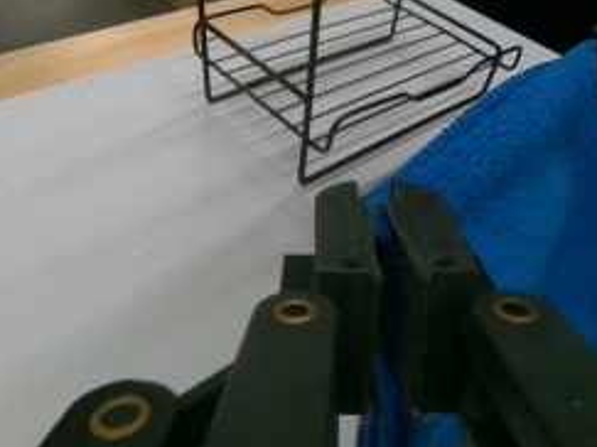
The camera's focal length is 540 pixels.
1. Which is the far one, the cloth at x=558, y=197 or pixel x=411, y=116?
Pixel x=411, y=116
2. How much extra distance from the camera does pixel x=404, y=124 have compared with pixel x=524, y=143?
10.0 in
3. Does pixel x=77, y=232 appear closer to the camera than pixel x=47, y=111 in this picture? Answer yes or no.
Yes
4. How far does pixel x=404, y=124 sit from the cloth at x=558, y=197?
9.8 in
